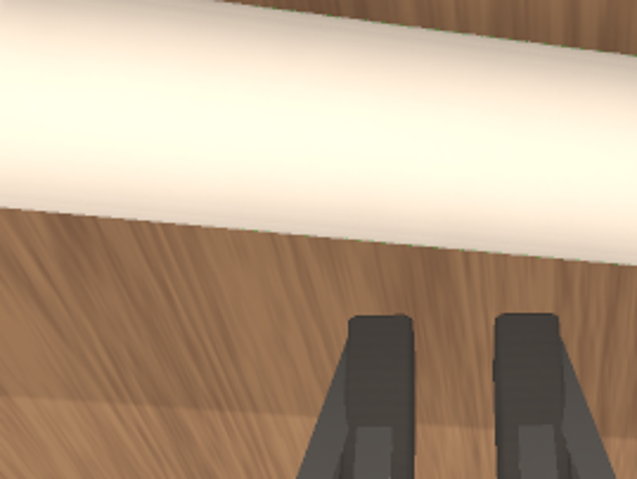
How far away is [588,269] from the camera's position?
0.426 feet

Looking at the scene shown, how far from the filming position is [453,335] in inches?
5.55

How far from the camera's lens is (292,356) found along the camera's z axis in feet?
0.476

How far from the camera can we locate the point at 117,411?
156 millimetres

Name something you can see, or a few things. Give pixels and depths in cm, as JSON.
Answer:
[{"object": "marker", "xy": [290, 122], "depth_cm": 9.0}]
